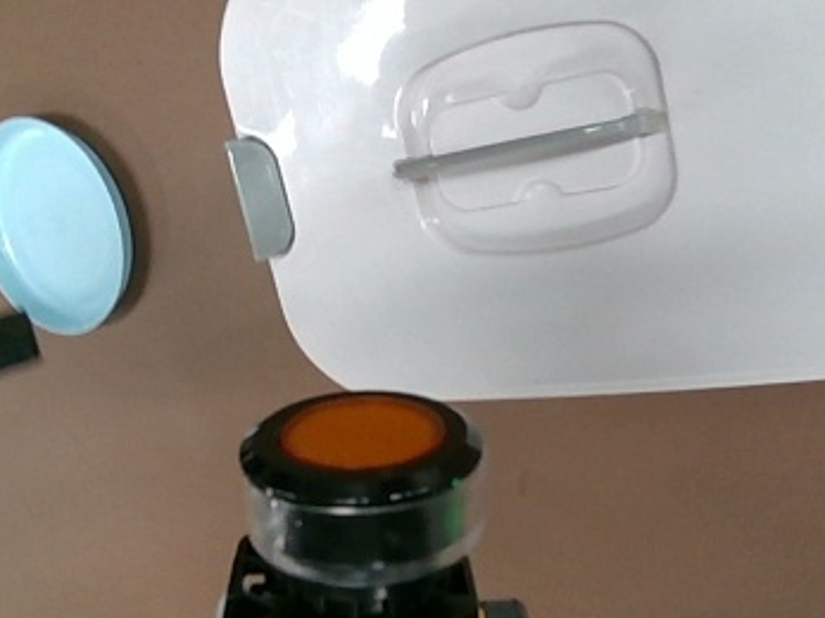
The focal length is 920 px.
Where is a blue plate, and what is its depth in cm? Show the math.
Pixel: (46, 205)
Endpoints: (0, 124), (99, 321)
Apparent span = √((99 − 0)² + (321 − 124)²) = 220 px
True span ≈ 18.7 cm
Distance = focal length × true span ÷ apparent span = 920 × 18.7 ÷ 220 = 78.2 cm
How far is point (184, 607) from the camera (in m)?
0.871
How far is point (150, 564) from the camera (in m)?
0.876
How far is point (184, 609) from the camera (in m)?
0.872
